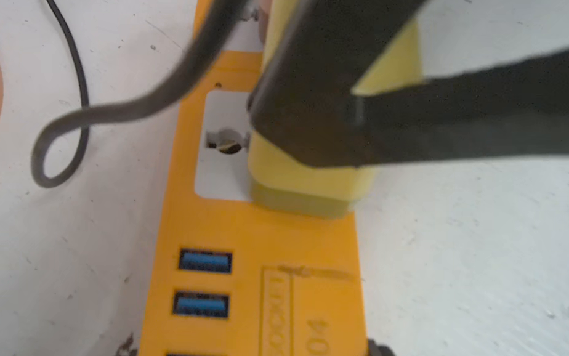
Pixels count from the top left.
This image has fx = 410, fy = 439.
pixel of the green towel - not found
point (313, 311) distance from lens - 9.9 centimetres
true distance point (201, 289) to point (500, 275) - 10.2 centimetres
